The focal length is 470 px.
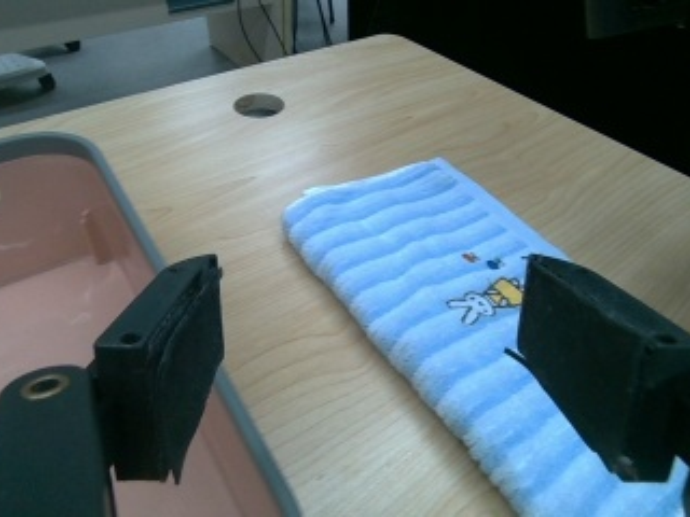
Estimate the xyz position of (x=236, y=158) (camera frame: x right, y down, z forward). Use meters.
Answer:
(-0.092, -0.084, 0.391)

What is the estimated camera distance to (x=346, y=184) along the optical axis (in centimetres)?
34.3

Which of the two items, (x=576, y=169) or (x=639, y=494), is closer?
(x=639, y=494)

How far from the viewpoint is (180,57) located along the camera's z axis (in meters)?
1.83

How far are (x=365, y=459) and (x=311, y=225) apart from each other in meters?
0.15

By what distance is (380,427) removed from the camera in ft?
0.77

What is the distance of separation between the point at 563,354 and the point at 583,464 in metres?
0.16

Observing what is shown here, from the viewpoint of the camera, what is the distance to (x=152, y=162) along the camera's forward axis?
14.90 inches

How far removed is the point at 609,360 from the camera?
0.251 ft

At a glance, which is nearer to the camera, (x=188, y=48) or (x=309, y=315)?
(x=309, y=315)

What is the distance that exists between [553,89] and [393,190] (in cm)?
81.5

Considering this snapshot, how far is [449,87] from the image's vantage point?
51.0 cm

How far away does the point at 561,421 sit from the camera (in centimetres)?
22.6

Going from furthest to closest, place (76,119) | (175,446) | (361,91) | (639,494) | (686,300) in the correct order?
(361,91)
(76,119)
(686,300)
(639,494)
(175,446)

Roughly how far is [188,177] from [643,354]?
1.152ft

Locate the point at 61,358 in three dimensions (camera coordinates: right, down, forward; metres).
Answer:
(-0.152, 0.054, 0.242)

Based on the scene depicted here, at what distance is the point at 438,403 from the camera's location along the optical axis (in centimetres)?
22.8

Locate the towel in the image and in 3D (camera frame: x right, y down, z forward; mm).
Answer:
(423, 268), at (48, 6, 289)
